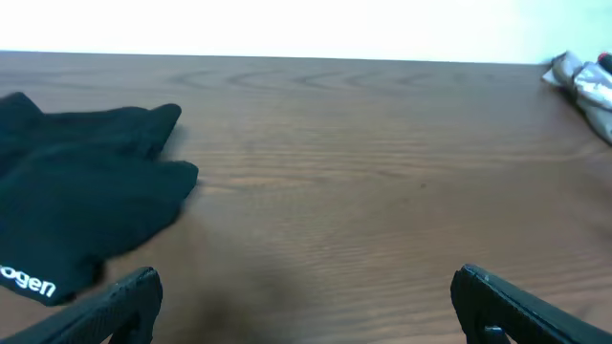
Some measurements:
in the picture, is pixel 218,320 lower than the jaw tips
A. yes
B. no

A

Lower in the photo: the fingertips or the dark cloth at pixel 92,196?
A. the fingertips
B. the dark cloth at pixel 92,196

A

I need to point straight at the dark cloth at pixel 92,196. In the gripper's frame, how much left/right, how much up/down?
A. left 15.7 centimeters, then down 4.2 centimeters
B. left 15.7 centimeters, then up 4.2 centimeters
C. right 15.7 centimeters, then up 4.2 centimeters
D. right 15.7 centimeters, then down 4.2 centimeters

A

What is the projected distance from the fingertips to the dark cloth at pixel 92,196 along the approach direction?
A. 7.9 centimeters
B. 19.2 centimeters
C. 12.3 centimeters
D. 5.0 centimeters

C

